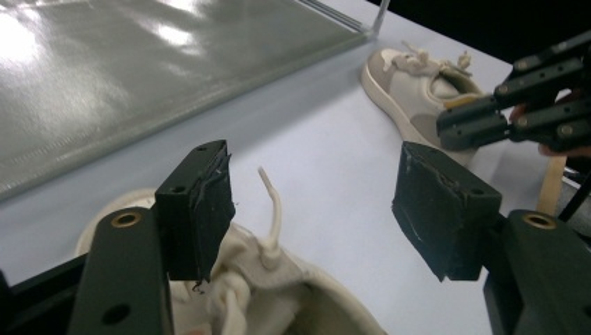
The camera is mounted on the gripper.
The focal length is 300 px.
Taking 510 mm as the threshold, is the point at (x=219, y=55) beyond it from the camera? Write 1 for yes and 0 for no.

0

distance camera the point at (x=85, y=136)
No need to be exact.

Roughly 222 mm

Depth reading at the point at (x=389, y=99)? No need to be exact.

Roughly 296 mm

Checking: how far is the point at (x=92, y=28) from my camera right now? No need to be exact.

Roughly 317 mm

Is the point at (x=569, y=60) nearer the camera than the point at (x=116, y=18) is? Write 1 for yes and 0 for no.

1

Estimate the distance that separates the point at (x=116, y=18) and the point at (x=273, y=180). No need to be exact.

Roughly 280 mm

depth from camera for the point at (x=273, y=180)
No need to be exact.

Roughly 228 mm

